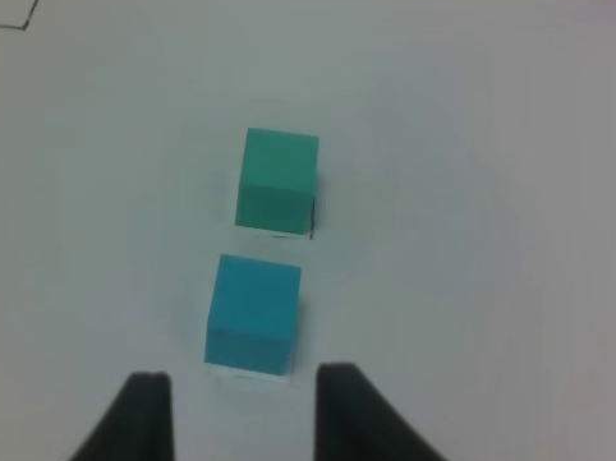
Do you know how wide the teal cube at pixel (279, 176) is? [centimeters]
4 cm
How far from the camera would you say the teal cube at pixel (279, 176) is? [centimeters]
42 cm
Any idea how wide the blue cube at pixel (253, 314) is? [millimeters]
41 mm
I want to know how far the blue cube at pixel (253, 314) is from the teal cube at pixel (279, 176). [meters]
0.09 m
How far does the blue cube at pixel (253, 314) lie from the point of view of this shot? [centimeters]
36 cm
